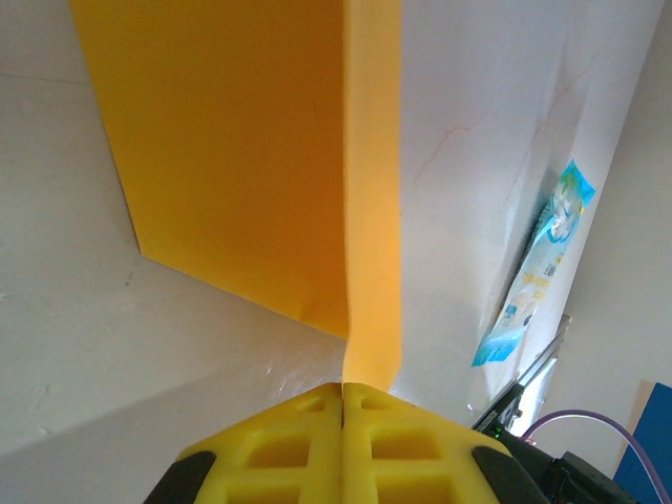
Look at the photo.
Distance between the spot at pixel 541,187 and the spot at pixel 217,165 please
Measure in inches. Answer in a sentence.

The real-world distance between the spot at pixel 541,187 and the spot at pixel 217,165 is approximately 11.8 inches.

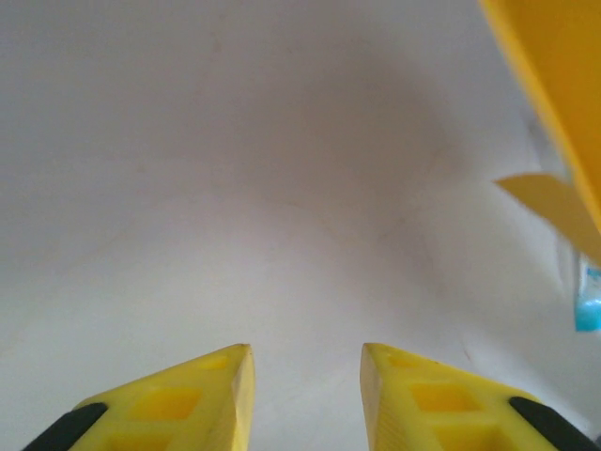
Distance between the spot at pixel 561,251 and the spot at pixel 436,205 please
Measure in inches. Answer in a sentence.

The real-world distance between the spot at pixel 561,251 and the spot at pixel 436,205 is approximately 5.8 inches.

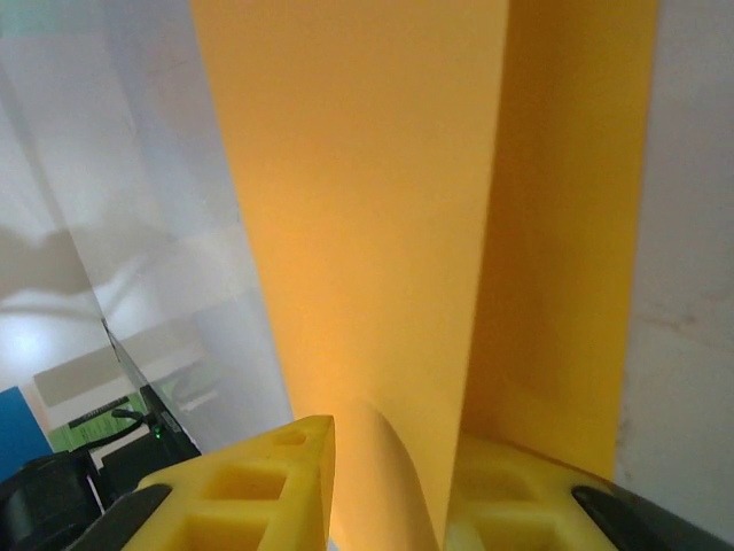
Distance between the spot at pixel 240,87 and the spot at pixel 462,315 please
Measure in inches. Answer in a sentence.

The real-world distance between the spot at pixel 240,87 and the spot at pixel 462,315 is approximately 2.9 inches.

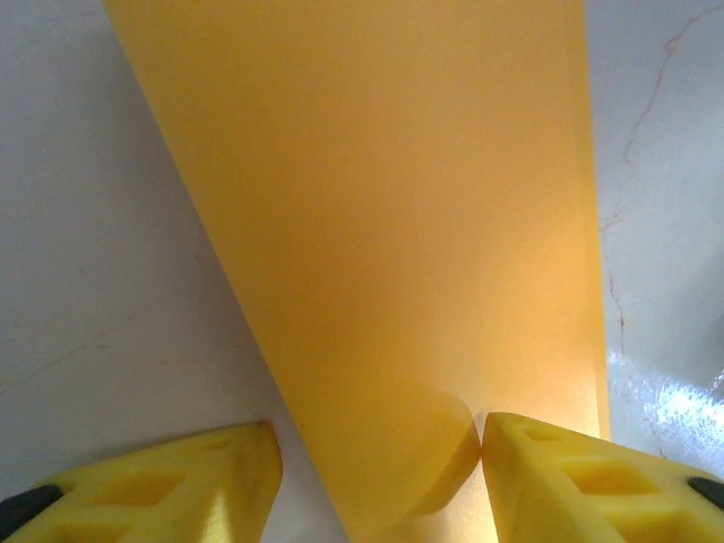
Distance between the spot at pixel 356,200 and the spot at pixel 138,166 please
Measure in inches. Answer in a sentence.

The real-world distance between the spot at pixel 356,200 and the spot at pixel 138,166 is approximately 1.5 inches.

